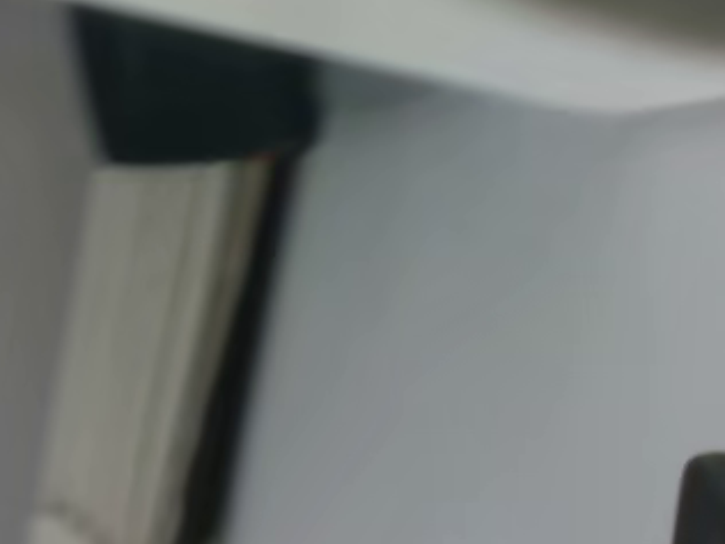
1. Is the spot at (593, 288) farther from the camera than the spot at (106, 533)? Return a boolean.
False
2. Along the viewing direction, how far away is the spot at (51, 49)?
1414 mm.
3. Is it the case that the spot at (391, 35) lies farther from the camera than the spot at (74, 157)? Return a boolean.
False
